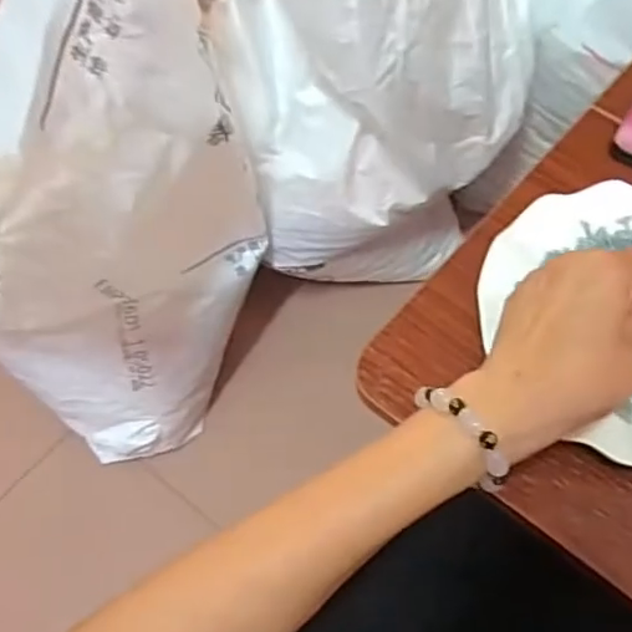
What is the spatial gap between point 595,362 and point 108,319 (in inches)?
23.26

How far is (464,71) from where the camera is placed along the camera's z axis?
2.411 feet

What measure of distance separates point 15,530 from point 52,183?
3.014 ft

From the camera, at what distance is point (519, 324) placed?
0.336 metres

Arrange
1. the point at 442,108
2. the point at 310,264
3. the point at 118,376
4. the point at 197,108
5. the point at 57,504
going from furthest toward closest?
the point at 57,504 → the point at 310,264 → the point at 118,376 → the point at 442,108 → the point at 197,108

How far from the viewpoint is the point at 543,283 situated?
342 mm

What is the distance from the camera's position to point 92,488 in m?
1.308

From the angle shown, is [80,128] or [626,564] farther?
[80,128]

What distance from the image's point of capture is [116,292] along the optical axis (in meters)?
0.775

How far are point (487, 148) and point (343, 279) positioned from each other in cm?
28.2

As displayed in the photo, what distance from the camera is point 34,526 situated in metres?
1.250

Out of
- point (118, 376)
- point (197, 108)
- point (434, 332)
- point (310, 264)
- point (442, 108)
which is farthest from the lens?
point (310, 264)

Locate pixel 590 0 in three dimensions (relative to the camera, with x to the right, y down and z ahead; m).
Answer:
(0.308, -0.353, 0.794)

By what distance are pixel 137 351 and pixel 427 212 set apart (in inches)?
17.11

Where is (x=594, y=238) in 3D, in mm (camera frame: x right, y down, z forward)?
(178, -49, 441)

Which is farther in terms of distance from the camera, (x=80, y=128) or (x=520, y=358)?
(x=80, y=128)

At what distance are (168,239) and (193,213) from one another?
0.040m

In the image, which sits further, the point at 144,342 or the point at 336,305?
the point at 336,305

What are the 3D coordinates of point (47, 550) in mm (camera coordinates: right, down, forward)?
(-483, 424, 1250)

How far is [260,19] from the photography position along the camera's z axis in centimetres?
77.5

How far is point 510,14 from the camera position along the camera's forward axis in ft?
2.513

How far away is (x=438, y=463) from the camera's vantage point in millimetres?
299

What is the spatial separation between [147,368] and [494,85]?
1.686 feet
